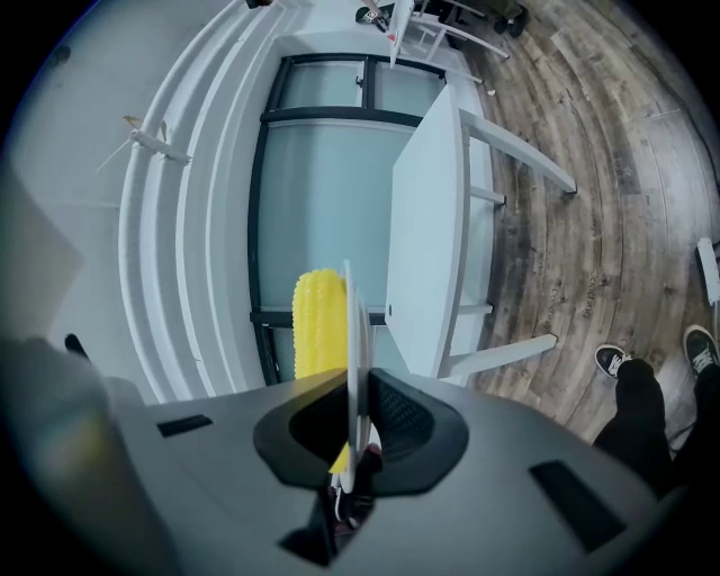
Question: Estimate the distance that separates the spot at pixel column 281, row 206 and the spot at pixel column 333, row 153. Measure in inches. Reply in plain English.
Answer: Best guess: 21.8 inches.

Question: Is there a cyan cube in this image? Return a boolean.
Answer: false

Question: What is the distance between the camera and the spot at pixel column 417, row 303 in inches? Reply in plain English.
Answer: 20.5 inches.

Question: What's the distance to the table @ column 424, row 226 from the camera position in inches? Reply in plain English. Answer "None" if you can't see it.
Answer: Depth: 18.8 inches.

